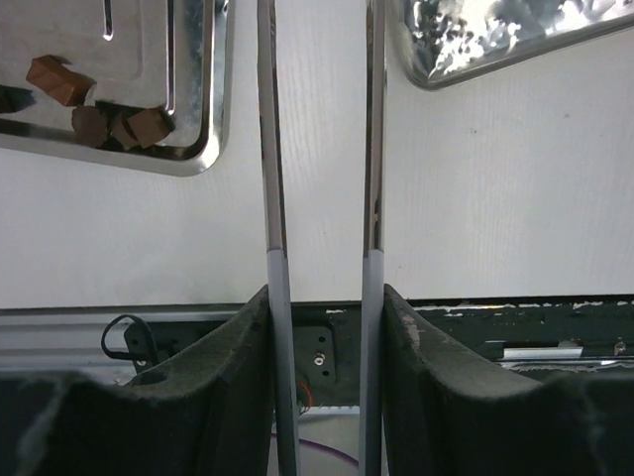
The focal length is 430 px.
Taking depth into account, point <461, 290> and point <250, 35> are 260 mm apart.
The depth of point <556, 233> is 335 mm.
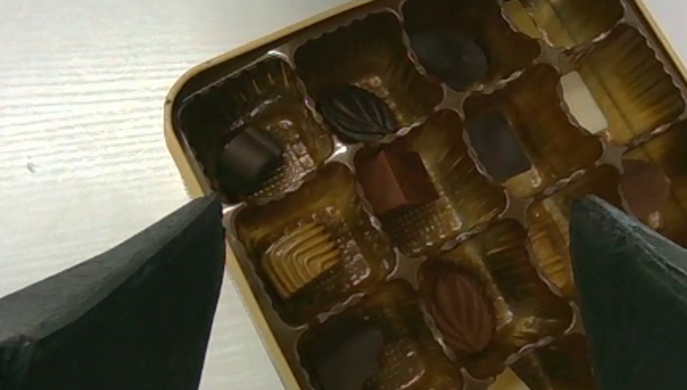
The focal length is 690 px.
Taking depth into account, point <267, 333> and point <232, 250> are 28 mm apart.
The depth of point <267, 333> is 211 mm.
